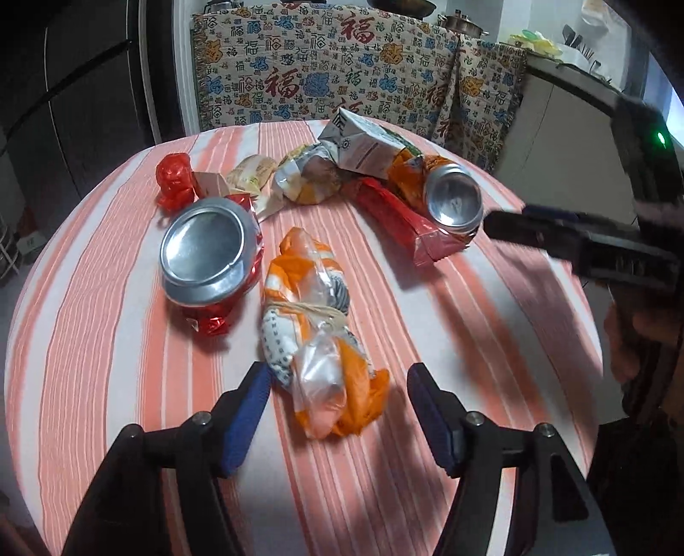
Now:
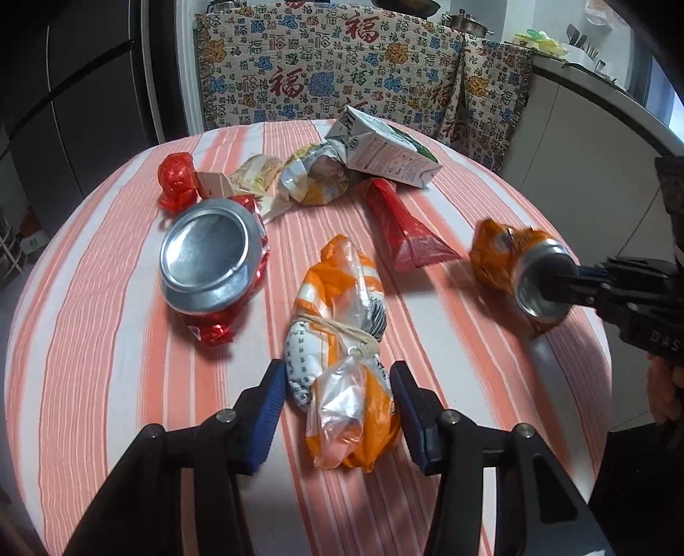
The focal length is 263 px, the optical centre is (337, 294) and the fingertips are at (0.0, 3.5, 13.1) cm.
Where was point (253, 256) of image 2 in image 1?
[248, 252]
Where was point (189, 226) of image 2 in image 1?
[188, 223]
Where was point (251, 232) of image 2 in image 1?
[247, 229]
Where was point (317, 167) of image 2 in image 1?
[310, 166]
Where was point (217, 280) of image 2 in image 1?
[215, 275]
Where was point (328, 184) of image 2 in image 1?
[320, 184]
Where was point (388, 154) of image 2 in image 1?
[379, 154]
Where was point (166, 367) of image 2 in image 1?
[165, 359]
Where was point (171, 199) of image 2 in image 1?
[169, 198]
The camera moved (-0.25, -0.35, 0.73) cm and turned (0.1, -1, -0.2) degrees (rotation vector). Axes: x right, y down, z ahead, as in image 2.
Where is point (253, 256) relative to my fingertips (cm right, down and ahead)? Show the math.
Match in image 1: (248, 252)
Lens distortion: small
Corrected for the turn = (248, 252) rotated by (-0.1, 1, 0.2) degrees = (253, 252)
Parallax in y = 252 − 256 = -4 px, too small to triangulate
Depth by eye ≈ 12.3 cm
Right of the camera ≈ -4.1 cm
Down from the camera ≈ -1.8 cm
From the fingertips = (right, down, depth) − fingertips = (-4.1, -1.8, 12.3) − (0.0, 3.5, 13.1) = (-4.1, -5.3, -0.8) cm
Between the fingers? no
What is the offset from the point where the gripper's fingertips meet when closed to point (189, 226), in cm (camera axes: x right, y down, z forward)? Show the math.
Match in image 1: (188, 223)
Lens distortion: too large to triangulate
Depth by eye ≈ 11.9 cm
Right of the camera ≈ -7.8 cm
Down from the camera ≈ -3.6 cm
From the fingertips = (right, down, depth) − fingertips = (-7.8, -3.6, 11.9) − (0.0, 3.5, 13.1) = (-7.8, -7.1, -1.2) cm
Between the fingers? no
